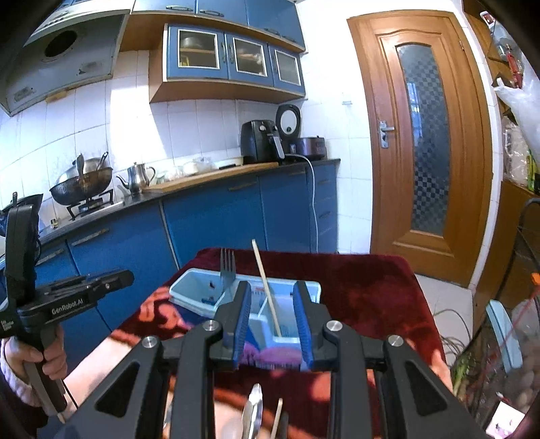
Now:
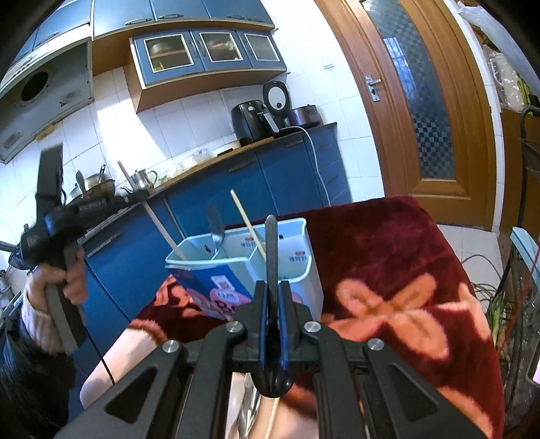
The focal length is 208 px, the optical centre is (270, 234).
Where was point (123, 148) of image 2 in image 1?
[128, 135]
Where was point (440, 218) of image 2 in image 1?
[420, 269]
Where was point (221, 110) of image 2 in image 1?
[231, 121]
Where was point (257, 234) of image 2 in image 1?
[270, 288]
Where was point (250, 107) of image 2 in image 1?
[262, 127]
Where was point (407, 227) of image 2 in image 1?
[397, 292]
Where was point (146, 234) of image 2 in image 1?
[135, 236]
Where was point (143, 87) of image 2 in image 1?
[165, 79]
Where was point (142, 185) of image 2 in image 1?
[139, 180]
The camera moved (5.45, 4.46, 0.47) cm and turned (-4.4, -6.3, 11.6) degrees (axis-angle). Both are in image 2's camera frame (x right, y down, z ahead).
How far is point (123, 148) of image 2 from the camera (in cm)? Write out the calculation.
Match in image 1: (128, 135)
Lens distortion: too large to triangulate
Depth by eye ≈ 89.9 cm
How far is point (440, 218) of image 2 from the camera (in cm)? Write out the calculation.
Match in image 1: (420, 269)
Lens distortion: too large to triangulate
Depth by eye ≈ 104.5 cm
